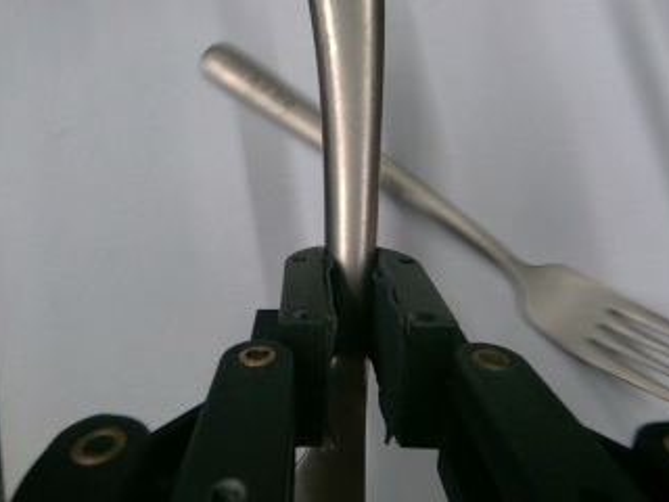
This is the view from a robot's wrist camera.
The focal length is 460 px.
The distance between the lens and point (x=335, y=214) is 9.2 cm.
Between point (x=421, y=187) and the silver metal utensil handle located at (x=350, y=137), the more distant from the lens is point (x=421, y=187).
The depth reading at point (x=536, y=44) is 16.4 cm.
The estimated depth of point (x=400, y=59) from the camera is 16.1 cm.
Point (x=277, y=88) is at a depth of 15.5 cm.
